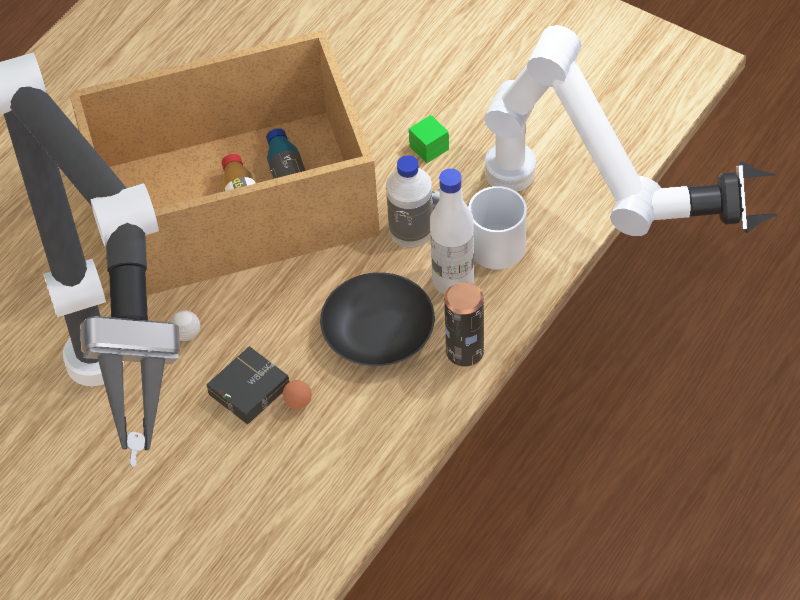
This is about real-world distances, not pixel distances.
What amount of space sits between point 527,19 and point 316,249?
0.548m

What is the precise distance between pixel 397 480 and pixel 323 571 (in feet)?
0.545

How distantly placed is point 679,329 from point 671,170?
15.03 inches

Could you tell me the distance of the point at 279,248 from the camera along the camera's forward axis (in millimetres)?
3044

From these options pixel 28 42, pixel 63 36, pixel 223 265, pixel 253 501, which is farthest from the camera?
pixel 28 42

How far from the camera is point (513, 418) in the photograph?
12.697 ft

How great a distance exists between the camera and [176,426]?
290.9 centimetres

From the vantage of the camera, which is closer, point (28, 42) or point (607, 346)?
point (607, 346)

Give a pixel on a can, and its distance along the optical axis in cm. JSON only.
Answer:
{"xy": [464, 324], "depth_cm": 286.1}

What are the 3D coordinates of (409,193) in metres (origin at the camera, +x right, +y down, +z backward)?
(0.013, -0.149, -2.982)

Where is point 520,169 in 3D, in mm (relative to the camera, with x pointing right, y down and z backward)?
(176, -190, -3105)

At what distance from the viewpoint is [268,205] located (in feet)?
9.712

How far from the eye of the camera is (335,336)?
116.97 inches

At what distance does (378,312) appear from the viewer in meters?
3.003

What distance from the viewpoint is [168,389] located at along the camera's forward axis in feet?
9.663

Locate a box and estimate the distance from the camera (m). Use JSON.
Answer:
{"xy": [248, 385], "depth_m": 2.912}

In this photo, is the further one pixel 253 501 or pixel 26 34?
pixel 26 34

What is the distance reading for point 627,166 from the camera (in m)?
2.907

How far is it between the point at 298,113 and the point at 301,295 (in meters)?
0.327
